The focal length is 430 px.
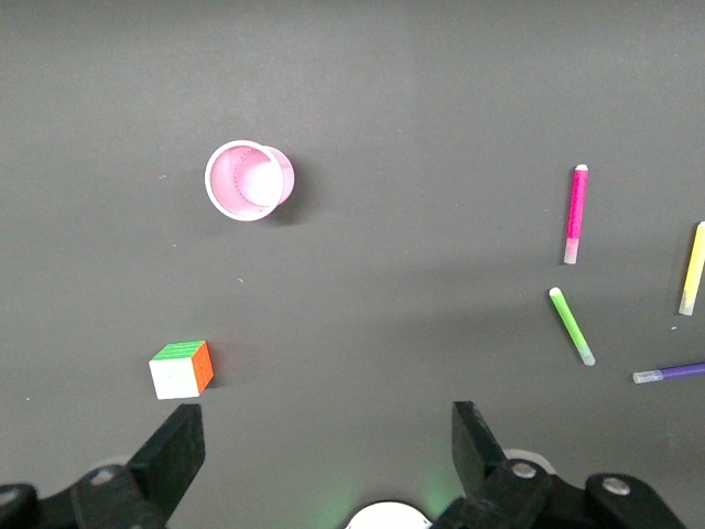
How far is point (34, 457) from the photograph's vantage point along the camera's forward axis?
2.307ft

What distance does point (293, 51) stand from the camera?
1.762 ft

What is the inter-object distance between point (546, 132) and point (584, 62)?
93 mm

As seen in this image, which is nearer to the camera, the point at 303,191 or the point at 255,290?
the point at 303,191

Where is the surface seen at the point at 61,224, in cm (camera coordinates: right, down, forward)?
(-42.0, -6.4, 60.2)

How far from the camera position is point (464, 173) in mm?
569

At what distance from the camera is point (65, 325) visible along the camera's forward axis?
0.642m

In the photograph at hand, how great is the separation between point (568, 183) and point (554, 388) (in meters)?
0.306

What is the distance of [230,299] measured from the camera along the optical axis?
62.4 cm

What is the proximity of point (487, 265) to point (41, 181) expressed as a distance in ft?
2.076

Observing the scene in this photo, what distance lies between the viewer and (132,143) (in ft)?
1.876

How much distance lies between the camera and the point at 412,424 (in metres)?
0.667

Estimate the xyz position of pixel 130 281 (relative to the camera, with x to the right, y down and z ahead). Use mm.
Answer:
(-330, 18, 621)

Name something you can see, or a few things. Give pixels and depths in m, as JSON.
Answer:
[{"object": "light pink cup", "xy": [249, 180], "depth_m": 0.573}]

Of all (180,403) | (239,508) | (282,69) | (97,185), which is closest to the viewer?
(282,69)

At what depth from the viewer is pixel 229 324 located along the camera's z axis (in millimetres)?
634

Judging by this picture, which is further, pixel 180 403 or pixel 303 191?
pixel 180 403

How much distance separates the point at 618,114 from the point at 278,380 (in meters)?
0.599
